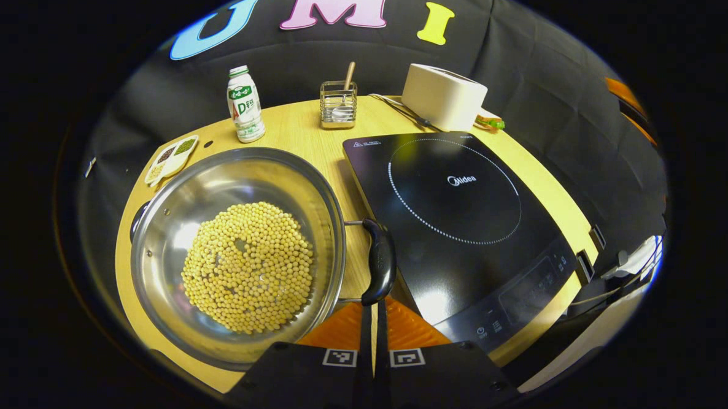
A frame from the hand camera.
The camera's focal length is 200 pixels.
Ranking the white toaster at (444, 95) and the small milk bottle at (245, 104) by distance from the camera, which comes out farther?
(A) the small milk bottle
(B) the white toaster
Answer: B
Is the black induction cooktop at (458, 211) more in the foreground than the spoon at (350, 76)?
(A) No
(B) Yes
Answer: B
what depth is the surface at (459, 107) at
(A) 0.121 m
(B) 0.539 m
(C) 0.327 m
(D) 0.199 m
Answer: C
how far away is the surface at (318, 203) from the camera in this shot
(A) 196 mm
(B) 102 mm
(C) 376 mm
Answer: A
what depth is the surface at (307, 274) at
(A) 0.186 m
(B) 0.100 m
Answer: A
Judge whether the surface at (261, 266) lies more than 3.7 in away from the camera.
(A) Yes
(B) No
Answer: A
